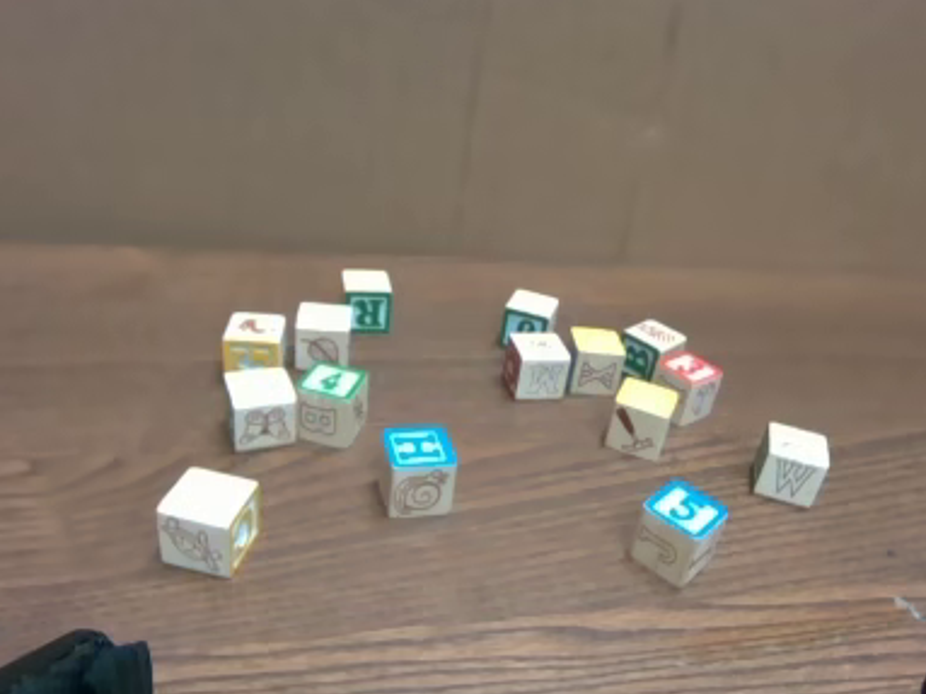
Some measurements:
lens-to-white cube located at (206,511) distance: 31 centimeters
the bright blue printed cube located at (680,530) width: 3 centimeters
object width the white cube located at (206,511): 4 centimeters
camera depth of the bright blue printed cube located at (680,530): 34 centimeters
